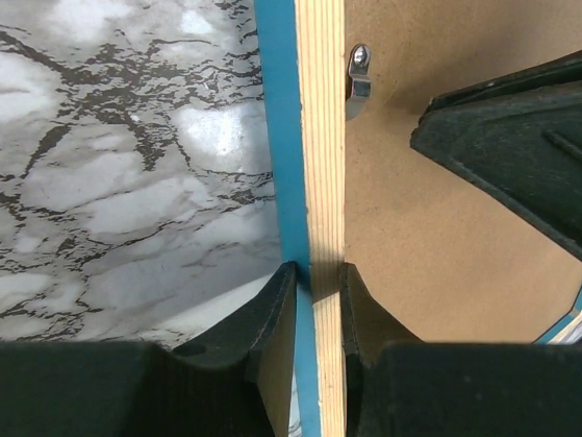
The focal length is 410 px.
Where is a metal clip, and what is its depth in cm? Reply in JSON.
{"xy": [359, 62], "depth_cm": 12.2}
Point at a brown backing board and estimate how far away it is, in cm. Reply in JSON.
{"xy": [463, 272], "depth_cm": 23.2}
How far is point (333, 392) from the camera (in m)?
0.186
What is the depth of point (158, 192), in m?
0.114
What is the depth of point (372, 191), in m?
0.154
